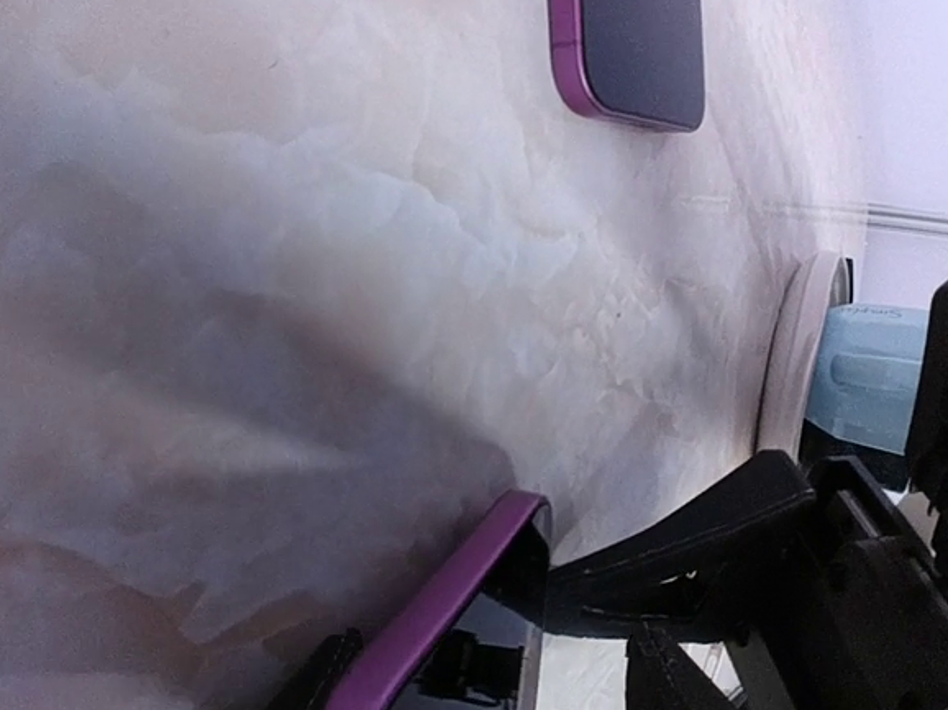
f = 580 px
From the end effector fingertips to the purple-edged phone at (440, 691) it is 1.7 centimetres.
